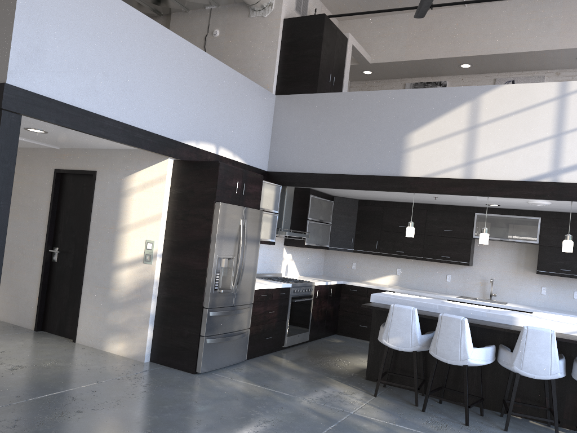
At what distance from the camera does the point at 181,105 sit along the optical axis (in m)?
5.45

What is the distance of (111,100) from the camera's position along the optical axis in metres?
4.63

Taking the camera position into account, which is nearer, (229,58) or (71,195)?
(71,195)

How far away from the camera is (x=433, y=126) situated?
6.05 meters

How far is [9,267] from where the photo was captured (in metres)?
6.52

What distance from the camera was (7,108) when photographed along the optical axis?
3.76 metres

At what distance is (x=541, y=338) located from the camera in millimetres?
4341

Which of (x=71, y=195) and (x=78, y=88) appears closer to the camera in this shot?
(x=78, y=88)

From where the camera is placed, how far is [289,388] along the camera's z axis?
4970 millimetres

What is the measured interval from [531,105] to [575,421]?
10.8 feet

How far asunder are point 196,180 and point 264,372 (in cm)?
220

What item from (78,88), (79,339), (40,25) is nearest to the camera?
(40,25)

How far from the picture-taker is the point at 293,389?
4925 mm

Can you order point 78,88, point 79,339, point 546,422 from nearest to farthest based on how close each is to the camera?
1. point 78,88
2. point 546,422
3. point 79,339

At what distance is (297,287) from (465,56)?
14.7ft

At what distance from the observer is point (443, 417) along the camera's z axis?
459 centimetres

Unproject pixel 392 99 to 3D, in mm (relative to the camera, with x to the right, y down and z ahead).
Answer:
(1316, -1577, 6323)

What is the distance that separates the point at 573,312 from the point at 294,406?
4879mm

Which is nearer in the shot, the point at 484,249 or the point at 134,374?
the point at 134,374

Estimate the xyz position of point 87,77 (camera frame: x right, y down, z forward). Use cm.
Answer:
(-176, -128, 437)

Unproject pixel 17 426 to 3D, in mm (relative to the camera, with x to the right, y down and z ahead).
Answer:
(-1841, 1375, 3398)

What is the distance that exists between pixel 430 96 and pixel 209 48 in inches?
141

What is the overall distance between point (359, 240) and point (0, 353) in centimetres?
546
